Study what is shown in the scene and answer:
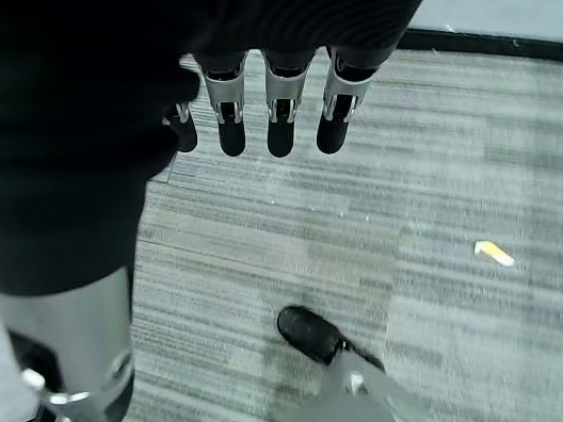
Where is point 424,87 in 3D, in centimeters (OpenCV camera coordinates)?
(27.6, -23.9, 69.0)

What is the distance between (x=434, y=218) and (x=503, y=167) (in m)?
0.15

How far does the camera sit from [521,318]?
0.57m

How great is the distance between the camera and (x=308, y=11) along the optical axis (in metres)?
0.07

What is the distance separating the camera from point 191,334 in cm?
59.7

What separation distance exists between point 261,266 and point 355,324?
19.0 cm

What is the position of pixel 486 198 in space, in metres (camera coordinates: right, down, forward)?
(0.356, -0.021, 0.624)

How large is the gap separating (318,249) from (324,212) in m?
0.07

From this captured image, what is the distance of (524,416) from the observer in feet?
1.75

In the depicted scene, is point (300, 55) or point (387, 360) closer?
point (300, 55)

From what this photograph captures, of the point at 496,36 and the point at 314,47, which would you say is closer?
the point at 314,47

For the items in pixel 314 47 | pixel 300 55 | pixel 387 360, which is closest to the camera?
pixel 314 47

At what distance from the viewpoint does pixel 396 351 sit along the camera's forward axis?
1.867ft

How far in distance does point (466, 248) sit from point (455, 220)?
0.05 meters

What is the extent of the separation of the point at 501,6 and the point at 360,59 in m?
0.69

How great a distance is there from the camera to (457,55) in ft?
2.30

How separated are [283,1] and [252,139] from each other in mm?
640

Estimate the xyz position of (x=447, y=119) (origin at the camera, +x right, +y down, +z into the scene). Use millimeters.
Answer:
(309, -171, 668)

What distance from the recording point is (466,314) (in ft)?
1.90

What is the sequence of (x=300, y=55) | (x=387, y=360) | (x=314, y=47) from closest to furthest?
(x=314, y=47)
(x=300, y=55)
(x=387, y=360)

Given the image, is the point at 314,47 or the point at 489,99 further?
the point at 489,99

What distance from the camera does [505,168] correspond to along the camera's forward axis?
0.64 metres

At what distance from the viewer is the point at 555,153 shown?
0.63 meters
